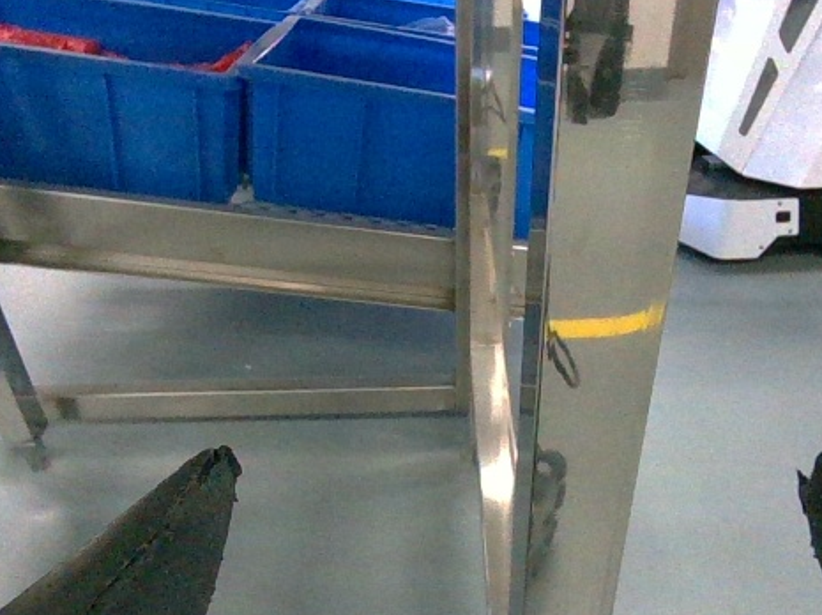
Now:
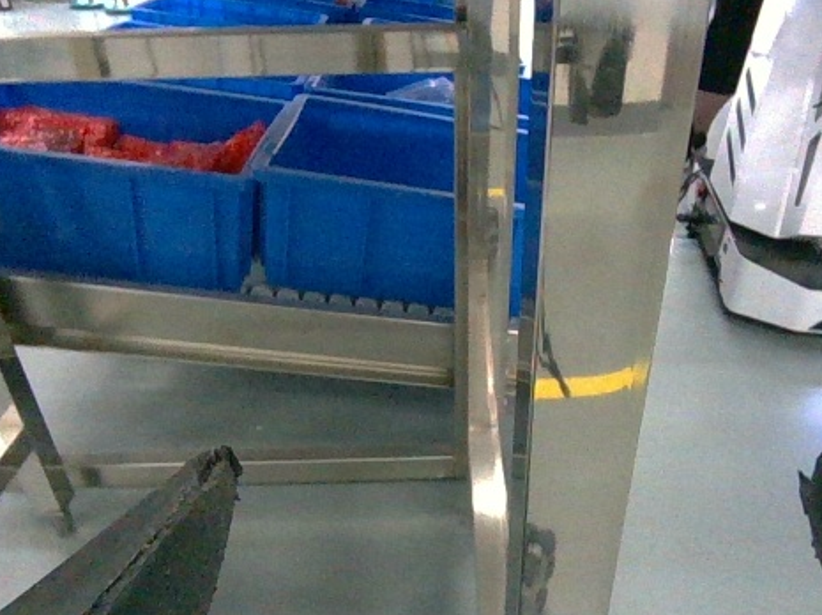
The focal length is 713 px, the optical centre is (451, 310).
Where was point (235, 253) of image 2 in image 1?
[221, 162]
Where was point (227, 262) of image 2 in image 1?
[212, 174]
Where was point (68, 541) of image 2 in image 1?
[42, 476]
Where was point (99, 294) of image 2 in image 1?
[74, 203]
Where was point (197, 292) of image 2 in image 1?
[179, 203]
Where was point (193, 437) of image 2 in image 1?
[179, 374]
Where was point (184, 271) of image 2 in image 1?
[166, 184]
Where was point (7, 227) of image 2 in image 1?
out of view
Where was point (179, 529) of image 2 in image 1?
on the gripper
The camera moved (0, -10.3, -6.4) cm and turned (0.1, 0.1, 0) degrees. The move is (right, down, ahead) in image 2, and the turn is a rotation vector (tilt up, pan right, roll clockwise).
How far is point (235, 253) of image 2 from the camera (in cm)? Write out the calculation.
Same point in image 1: (221, 162)
Lens distortion: small
With the camera's turn undone = (221, 162) rotated by (-0.1, -0.1, 0) degrees = (220, 163)
Disparity in y = 163 - 253 = -90 px
Pixels from centre = 163 - 310 = -147 px
Depth = (focal length * move down - pixels from centre * move ahead) / disparity = (713 * (-10.3) - (-147) * (-6.4)) / (-90) = (-7343.9 - 940.8) / (-90) = -8284.7 / (-90) = 92.1 cm
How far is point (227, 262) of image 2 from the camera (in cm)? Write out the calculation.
Same point in image 1: (212, 174)
Lens distortion: small
With the camera's turn undone = (212, 174) rotated by (-0.1, -0.1, 0) degrees = (211, 175)
Disparity in y = 175 - 262 = -87 px
Pixels from centre = 175 - 310 = -135 px
Depth = (focal length * move down - pixels from centre * move ahead) / disparity = (713 * (-10.3) - (-135) * (-6.4)) / (-87) = (-7343.9 - 864) / (-87) = -8207.9 / (-87) = 94.3 cm
